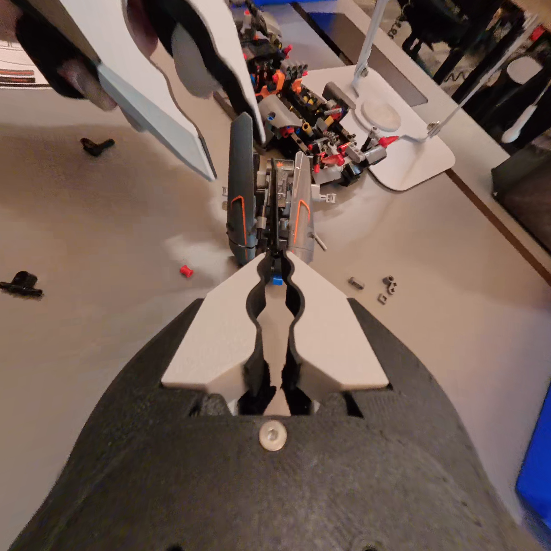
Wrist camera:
[request] Can you tell how far the dark panel near (238, 190) is from the camera (cm)? Roughly is fine.
[reply] 15 cm
[request] Can you tell how far the partly built lego car near (313, 119) is from the camera (cm)? Roughly is fine.
[reply] 25 cm
[request] Can you tell how far the point at (491, 313) is from the camera (cm)? Roughly is fine.
[reply] 25 cm
[request] Can you tell how far the point at (466, 405) is from the camera (cm)? Roughly is fine.
[reply] 20 cm
[request] Can you tell how far the point at (214, 122) is from the camera (cm)? Roughly is fine.
[reply] 26 cm
